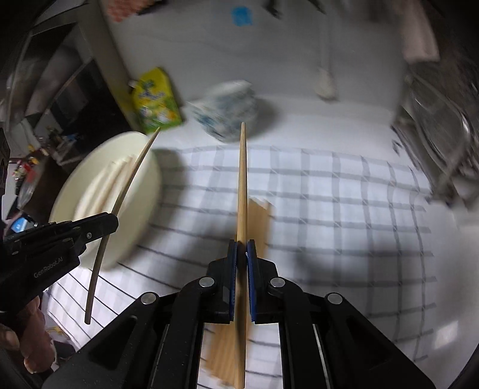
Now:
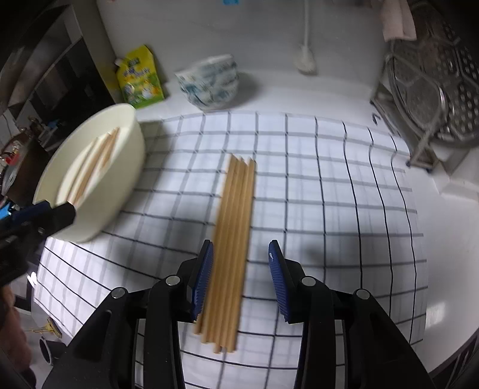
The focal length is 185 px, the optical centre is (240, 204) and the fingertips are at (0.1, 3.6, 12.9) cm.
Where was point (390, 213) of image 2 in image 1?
[405, 258]
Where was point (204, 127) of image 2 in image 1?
[219, 161]
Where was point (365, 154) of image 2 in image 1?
[384, 193]
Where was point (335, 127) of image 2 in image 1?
[353, 165]
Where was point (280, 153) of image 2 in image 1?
[296, 195]
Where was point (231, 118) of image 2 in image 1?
[247, 154]
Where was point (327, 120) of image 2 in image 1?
[346, 157]
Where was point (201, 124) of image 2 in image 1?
[217, 158]
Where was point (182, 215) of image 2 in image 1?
[196, 259]
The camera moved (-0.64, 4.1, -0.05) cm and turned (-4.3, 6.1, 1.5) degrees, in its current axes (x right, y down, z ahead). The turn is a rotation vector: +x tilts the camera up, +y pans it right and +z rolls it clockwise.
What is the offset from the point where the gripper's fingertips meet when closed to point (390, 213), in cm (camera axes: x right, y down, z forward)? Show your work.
Match in image 1: (405, 258)
Lens distortion: too large to triangulate
Depth: about 19.4 cm
Right of the camera: about 20.8 cm
Down from the camera: about 1.3 cm
From the fingertips = (right, down, depth) - fingertips = (20.8, 1.3, 19.4) - (0.1, 3.6, 12.9) = (20.7, -2.3, 6.5) cm
If I closed now, would that point be between the fingertips? no
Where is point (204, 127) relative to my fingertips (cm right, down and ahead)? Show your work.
Match in image 1: (219, 161)
Lens distortion: too large to triangulate
Depth: about 29.5 cm
Right of the camera: about -6.3 cm
Down from the camera: about -13.4 cm
From the fingertips = (right, down, depth) - fingertips = (-6.3, -13.4, 29.5) - (0.1, 3.6, 12.9) = (-6.4, -17.0, 16.6) cm
If I closed now, would that point be between the fingertips? no
